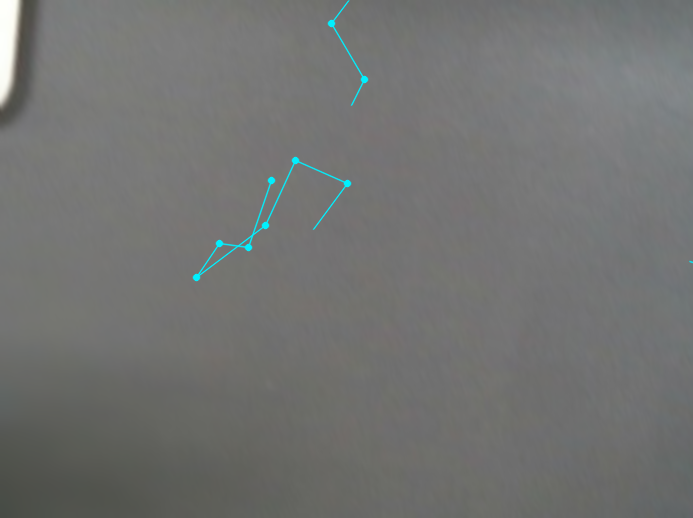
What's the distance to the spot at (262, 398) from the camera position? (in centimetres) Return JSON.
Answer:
{"estimate_cm": 54.6}
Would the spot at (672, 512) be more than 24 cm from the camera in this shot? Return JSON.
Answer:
{"estimate": true}
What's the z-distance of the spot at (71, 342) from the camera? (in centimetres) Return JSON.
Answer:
{"estimate_cm": 55.1}
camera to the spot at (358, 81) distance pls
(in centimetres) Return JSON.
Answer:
{"estimate_cm": 52.2}
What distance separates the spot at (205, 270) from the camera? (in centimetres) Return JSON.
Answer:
{"estimate_cm": 54.0}
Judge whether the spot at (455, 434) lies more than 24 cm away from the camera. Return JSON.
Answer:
{"estimate": true}
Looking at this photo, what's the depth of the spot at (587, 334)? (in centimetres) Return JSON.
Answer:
{"estimate_cm": 52.8}
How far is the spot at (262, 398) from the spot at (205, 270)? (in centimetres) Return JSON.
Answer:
{"estimate_cm": 9.3}
